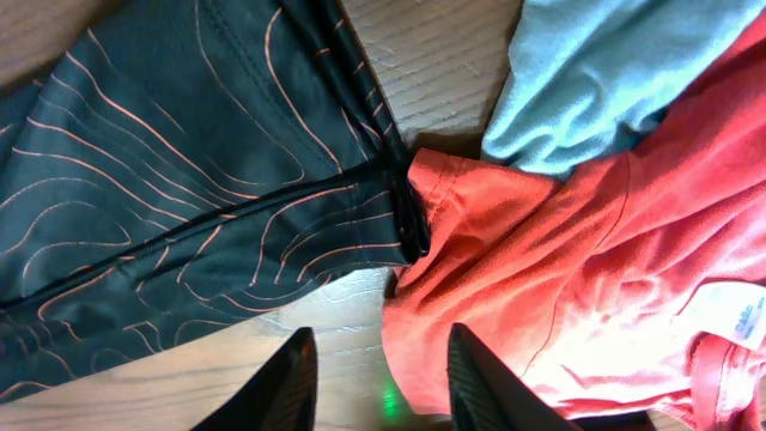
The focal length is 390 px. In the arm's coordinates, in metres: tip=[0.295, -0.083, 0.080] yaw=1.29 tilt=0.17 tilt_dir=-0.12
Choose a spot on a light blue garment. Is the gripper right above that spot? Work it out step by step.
Light blue garment: at (607, 55)
Spot straight below the gripper: (375, 183)
Error right in the image ≈ 0.078 m
Error up in the image ≈ 0.054 m
Image right, in the arm's axes = (cos(yaw), sin(yaw)) = (cos(1.29), sin(1.29)) = (0.277, 0.961)
Image up, in the arm's axes = (-sin(yaw), cos(yaw)) = (-0.961, 0.277)
Move = error right × image right + error up × image up = 0.078 × (0.277, 0.961) + 0.054 × (-0.961, 0.277) = (-0.030, 0.090) m
New position = tip + move = (0.295, -0.083) + (-0.030, 0.090) = (0.265, 0.007) m
Length of the move = √((-0.030)² + 0.090²) = 0.095 m
Lined up (within 0.02 m)? 0.095 ≥ 0.02, so no
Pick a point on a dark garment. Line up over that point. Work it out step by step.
Dark garment: at (206, 159)
Spot straight below the gripper: (375, 183)
Error right in the image ≈ -0.072 m
Error up in the image ≈ 0.008 m
Image right, in the arm's axes = (cos(yaw), sin(yaw)) = (cos(1.29), sin(1.29)) = (0.277, 0.961)
Image up, in the arm's axes = (-sin(yaw), cos(yaw)) = (-0.961, 0.277)
Move = error right × image right + error up × image up = -0.072 × (0.277, 0.961) + 0.008 × (-0.961, 0.277) = (-0.028, -0.067) m
New position = tip + move = (0.295, -0.083) + (-0.028, -0.067) = (0.267, -0.150) m
Length of the move = √((-0.028)² + (-0.067)²) = 0.073 m
Lined up to begin with (within 0.02 m)? 0.073 ≥ 0.02, so no
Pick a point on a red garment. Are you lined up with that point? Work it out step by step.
Red garment: at (567, 265)
Spot straight below the gripper: (375, 183)
Error right in the image ≈ 0.082 m
Error up in the image ≈ -0.028 m
Image right, in the arm's axes = (cos(yaw), sin(yaw)) = (cos(1.29), sin(1.29)) = (0.277, 0.961)
Image up, in the arm's axes = (-sin(yaw), cos(yaw)) = (-0.961, 0.277)
Move = error right × image right + error up × image up = 0.082 × (0.277, 0.961) + (-0.028) × (-0.961, 0.277) = (0.050, 0.071) m
New position = tip + move = (0.295, -0.083) + (0.050, 0.071) = (0.345, -0.012) m
Length of the move = √(0.050² + 0.071²) = 0.087 m
Lined up (within 0.02 m)? 0.087 ≥ 0.02, so no
